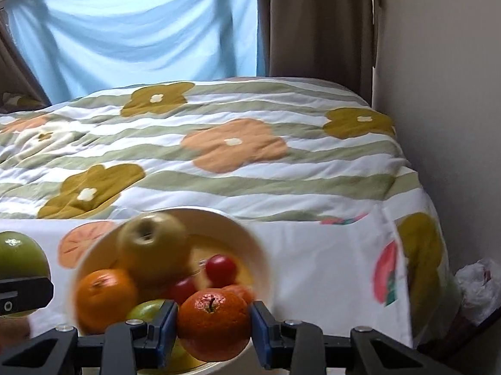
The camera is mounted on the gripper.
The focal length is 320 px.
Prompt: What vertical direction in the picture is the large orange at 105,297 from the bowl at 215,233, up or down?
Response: Down

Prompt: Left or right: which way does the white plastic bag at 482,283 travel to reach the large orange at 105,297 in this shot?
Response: Left

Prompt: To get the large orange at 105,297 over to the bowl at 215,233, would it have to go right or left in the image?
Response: Right

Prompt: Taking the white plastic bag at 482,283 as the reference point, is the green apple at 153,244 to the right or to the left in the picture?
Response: Left

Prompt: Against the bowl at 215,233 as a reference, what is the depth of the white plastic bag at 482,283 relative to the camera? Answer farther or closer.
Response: Farther

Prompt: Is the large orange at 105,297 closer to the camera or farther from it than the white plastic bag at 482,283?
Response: Closer

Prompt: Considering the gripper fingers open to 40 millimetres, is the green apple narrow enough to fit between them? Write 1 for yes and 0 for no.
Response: 0

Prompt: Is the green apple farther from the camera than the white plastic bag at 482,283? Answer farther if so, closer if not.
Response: Closer

